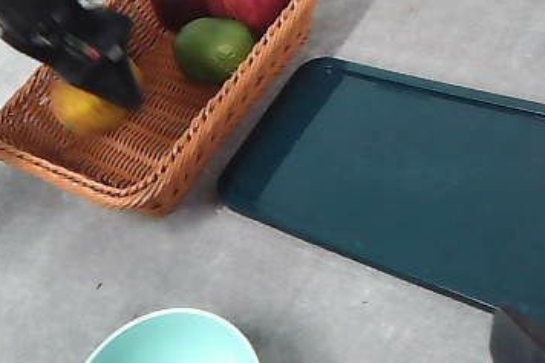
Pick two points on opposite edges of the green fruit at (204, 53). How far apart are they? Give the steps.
Physical size ≈ 6.0 cm
Edges: (186, 75), (233, 20)
Apparent size = √((233 − 186)² + (75 − 20)²) = 72 px
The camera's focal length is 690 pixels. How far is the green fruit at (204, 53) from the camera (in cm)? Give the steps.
Depth = focal length × physical size ÷ apparent size = 690 × 6.0 ÷ 72 = 57.5 cm
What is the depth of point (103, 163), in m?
0.582
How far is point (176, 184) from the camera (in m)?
0.518
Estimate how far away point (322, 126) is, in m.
0.542
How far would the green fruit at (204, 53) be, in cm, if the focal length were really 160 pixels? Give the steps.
Depth = focal length × physical size ÷ apparent size = 160 × 6.0 ÷ 72 = 13.3 cm
